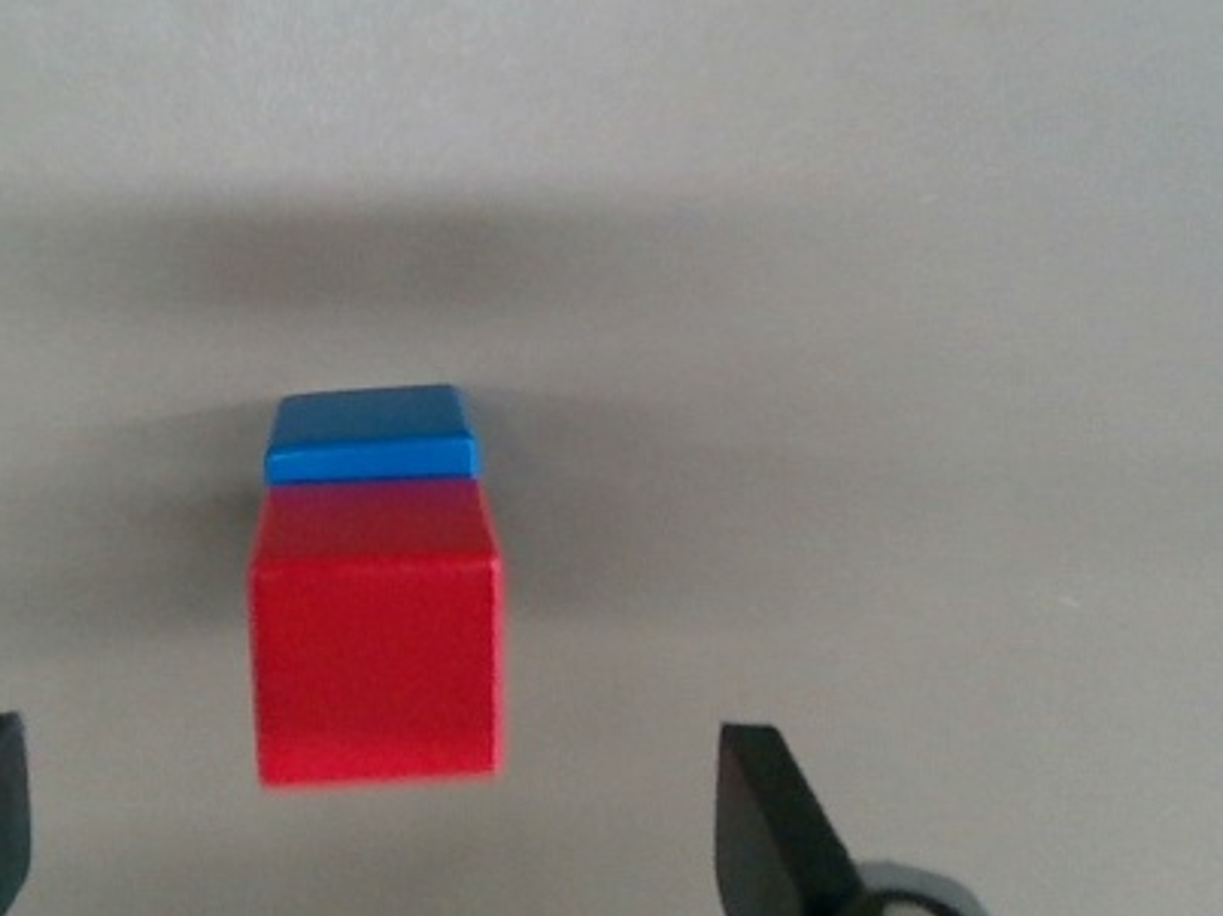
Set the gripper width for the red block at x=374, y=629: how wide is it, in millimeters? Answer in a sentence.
Side to side, the width of the red block at x=374, y=629 is about 49 mm.
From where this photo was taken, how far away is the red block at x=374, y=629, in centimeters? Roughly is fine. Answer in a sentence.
Seen from the camera, the red block at x=374, y=629 lies at a depth of 23 cm.
